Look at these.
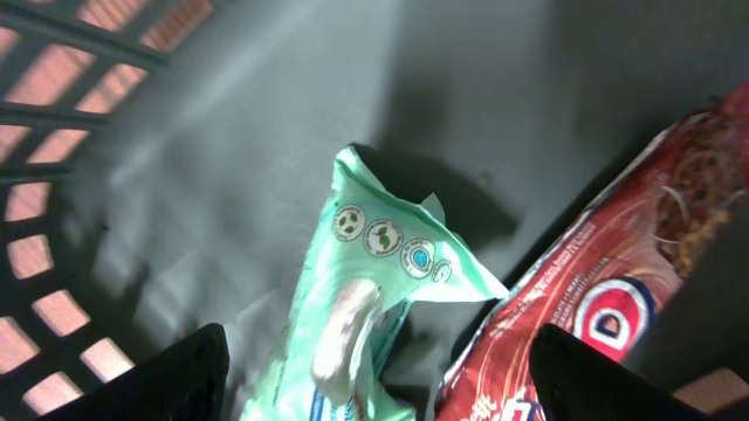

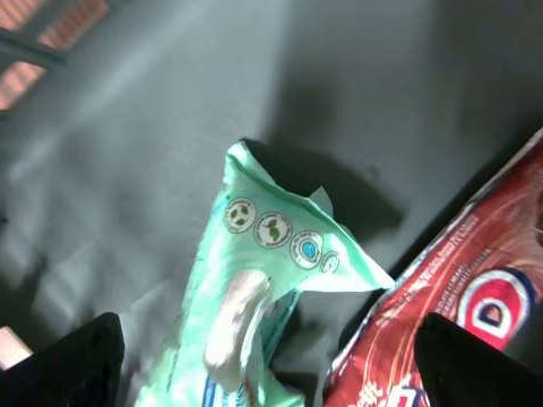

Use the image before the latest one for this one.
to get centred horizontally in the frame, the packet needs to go left.
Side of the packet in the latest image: right.
